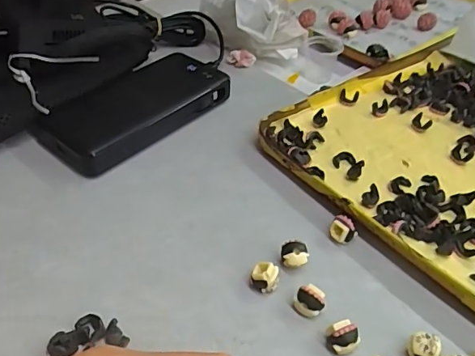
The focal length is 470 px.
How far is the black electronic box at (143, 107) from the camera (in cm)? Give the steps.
Edges: (53, 154), (216, 68)
Actual size ≈ 15.6 cm
Size in pixels = √((216 - 53)² + (154 - 68)²) = 184 px
Distance = focal length × actual size / size in pixels = 470 × 15.6 / 184 = 39.8 cm
